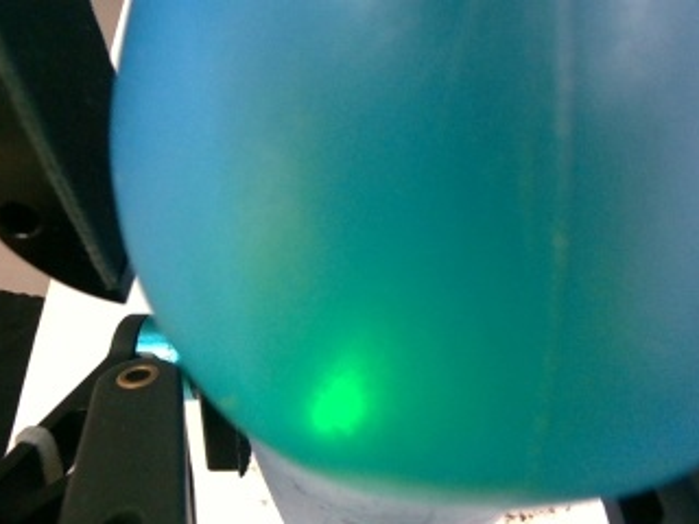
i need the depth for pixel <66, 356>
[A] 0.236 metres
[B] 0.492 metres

A

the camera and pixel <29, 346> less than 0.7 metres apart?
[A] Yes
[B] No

A

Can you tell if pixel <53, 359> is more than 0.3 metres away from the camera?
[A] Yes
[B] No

B

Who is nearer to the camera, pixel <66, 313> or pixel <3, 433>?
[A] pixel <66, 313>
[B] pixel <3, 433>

A

